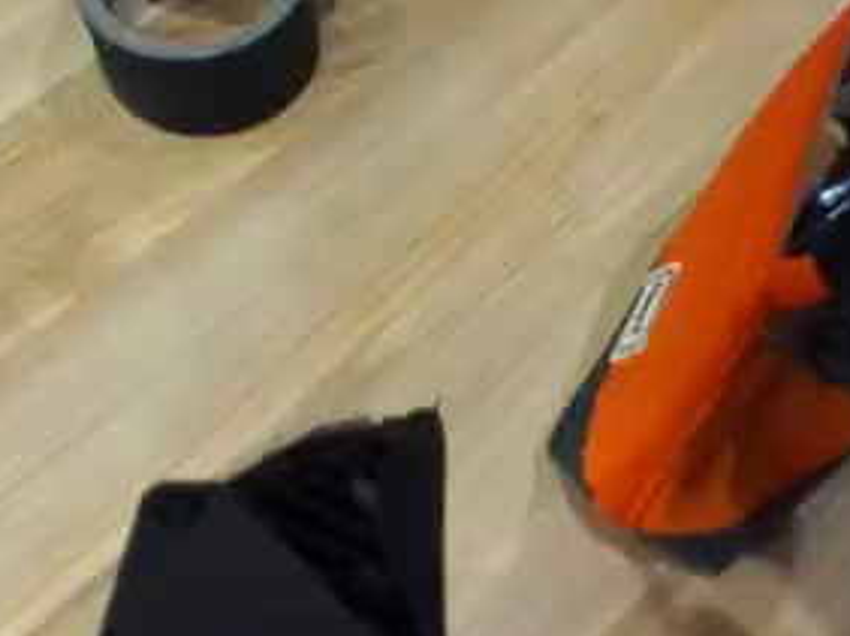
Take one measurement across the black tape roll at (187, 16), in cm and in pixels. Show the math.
Physical size ≈ 9.1 cm
Edge pixels: (82, 16), (317, 16)
Size in the image = 317 − 82 = 235 px
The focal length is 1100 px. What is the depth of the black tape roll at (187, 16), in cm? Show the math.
Depth = focal length × physical size ÷ size in the image = 1100 × 9.1 ÷ 235 = 42.6 cm
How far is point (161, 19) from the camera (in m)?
0.484
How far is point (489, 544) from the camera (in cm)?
38.6
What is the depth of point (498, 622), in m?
0.374
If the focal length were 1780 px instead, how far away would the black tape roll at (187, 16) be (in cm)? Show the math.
Depth = focal length × physical size ÷ size in the image = 1780 × 9.1 ÷ 235 = 68.9 cm
